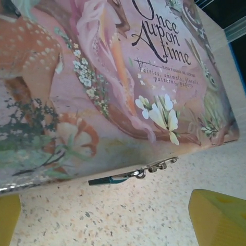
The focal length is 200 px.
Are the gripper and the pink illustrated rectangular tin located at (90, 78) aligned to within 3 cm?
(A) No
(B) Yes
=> (A)
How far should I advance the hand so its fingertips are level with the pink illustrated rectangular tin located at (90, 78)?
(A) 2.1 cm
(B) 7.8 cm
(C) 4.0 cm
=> (A)
